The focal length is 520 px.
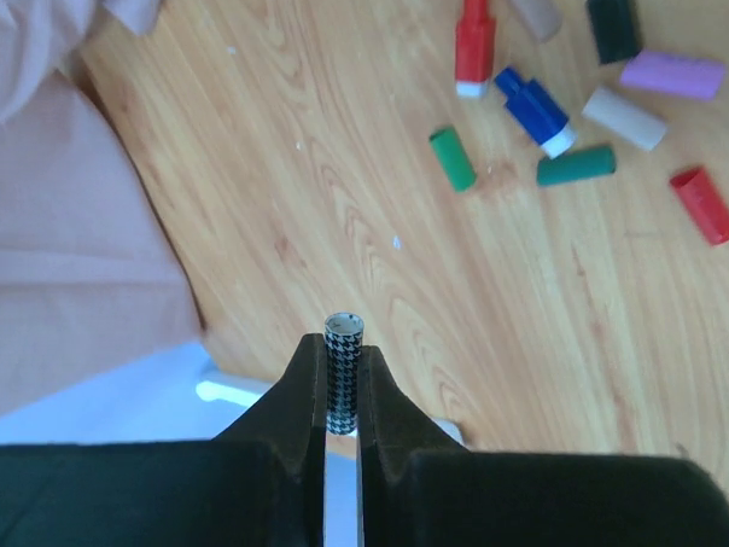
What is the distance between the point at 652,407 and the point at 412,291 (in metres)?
0.15

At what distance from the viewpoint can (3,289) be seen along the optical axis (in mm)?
400

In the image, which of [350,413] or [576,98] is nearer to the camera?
[350,413]

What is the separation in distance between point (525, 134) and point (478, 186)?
38 mm

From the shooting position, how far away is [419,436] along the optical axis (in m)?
0.08

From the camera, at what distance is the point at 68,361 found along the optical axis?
0.45m

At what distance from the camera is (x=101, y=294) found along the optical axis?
0.46 metres

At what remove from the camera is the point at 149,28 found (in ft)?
1.02

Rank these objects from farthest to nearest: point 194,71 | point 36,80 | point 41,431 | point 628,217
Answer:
point 41,431 → point 194,71 → point 36,80 → point 628,217

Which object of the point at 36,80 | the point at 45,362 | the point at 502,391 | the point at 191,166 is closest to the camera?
the point at 36,80

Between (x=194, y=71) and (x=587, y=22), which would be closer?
(x=587, y=22)

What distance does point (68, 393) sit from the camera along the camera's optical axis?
516mm

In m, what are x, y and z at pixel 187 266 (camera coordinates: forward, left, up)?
(0.497, 0.171, 0.007)

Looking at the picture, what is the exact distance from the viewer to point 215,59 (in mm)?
305

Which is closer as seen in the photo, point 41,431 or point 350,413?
point 350,413

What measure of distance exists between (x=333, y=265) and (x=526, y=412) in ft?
0.55

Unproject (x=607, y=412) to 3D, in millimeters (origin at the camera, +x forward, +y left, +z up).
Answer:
(318, -147, -84)

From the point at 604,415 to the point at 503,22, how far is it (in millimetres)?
237

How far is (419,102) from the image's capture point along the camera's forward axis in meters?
0.25

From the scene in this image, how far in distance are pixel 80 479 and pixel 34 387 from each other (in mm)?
492

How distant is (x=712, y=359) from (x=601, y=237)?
0.08m

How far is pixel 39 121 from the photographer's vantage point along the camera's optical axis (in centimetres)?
36.2

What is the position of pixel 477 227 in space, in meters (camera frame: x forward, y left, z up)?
(0.282, -0.060, 0.025)
